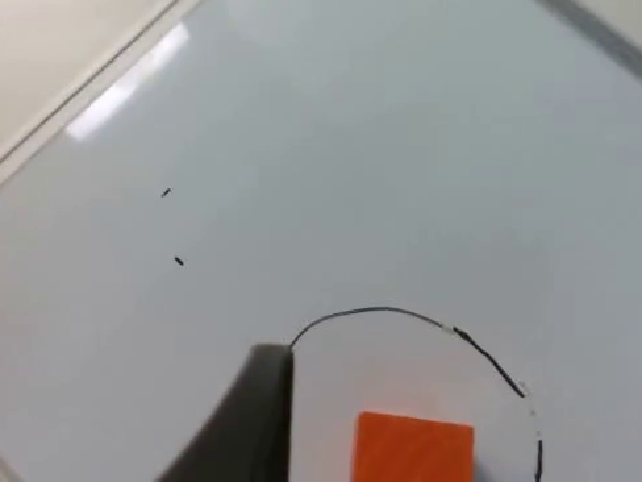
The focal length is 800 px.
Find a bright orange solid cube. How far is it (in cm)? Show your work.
Location: (396, 448)
Edges: (355, 447), (472, 447)
Apparent span = 472 - 355 = 117 px
True span ~ 4.8 cm
Distance = focal length * true span / apparent span = 800 * 4.8 / 117 = 32.8 cm
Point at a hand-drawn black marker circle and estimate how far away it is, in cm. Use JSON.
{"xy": [516, 386], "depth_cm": 38.9}
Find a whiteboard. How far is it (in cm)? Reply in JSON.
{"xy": [370, 125], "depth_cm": 43.1}
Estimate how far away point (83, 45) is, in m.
0.455
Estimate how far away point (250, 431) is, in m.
0.088
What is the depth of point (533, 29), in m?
0.446
